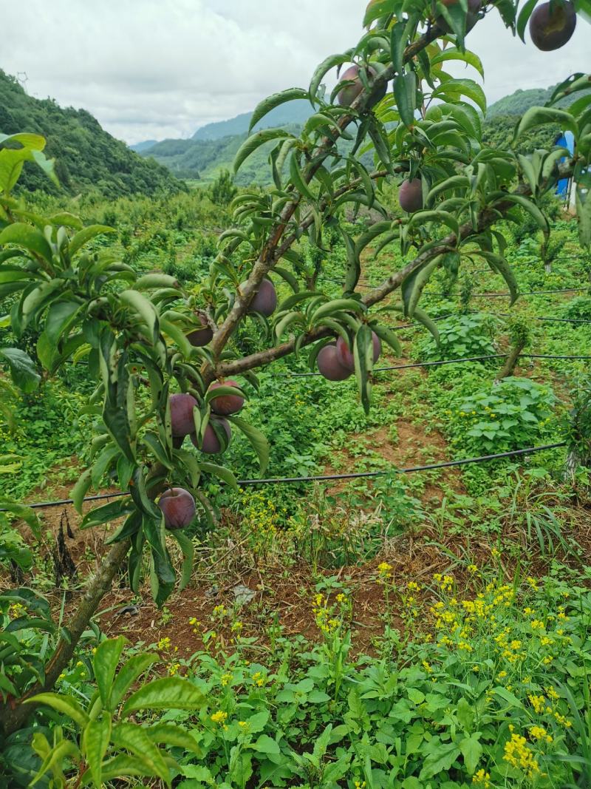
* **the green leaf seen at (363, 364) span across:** 2.4 cm.
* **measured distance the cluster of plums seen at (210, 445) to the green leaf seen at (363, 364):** 26.5 cm.
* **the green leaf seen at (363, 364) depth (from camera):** 104.4 cm.
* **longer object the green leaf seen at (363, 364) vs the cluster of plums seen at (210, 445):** The cluster of plums.
